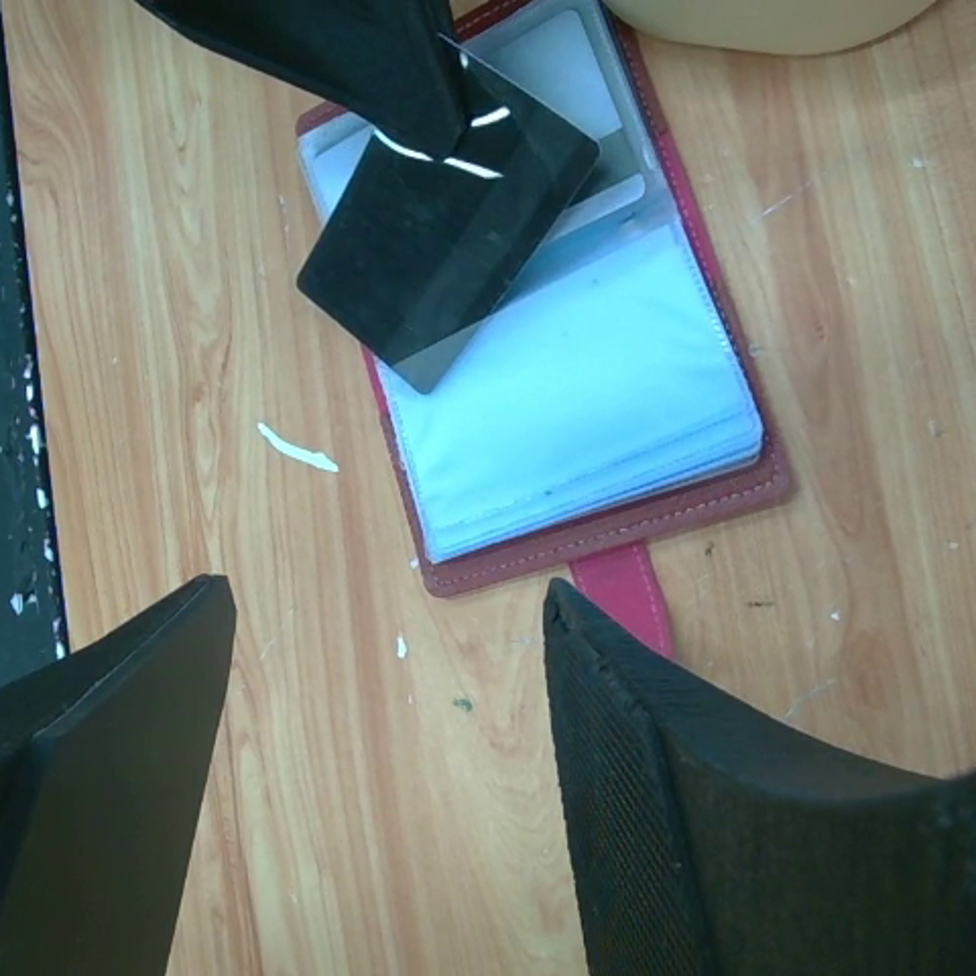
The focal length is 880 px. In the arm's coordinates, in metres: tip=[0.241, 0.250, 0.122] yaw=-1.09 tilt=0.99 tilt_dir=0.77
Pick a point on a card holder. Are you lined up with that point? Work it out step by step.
Card holder: pixel (584, 442)
Spot straight below the gripper: (543, 574)
Offset right in the image ≈ 0.015 m
Offset up in the image ≈ 0.036 m
Image right, in the arm's axes = (cos(yaw), sin(yaw)) = (cos(-1.09), sin(-1.09)) = (0.462, -0.887)
Image up, in the arm's axes = (-sin(yaw), cos(yaw)) = (0.887, 0.462)
Move = offset right · image right + offset up · image up = 0.015 · (0.462, -0.887) + 0.036 · (0.887, 0.462) = (0.039, 0.003) m
Goal = tip + move = (0.241, 0.250) + (0.039, 0.003) = (0.280, 0.253) m
Distance to move = √(0.039² + 0.003²) = 0.039 m
Lined up (within 0.02 m)? 0.039 ≥ 0.02, so no
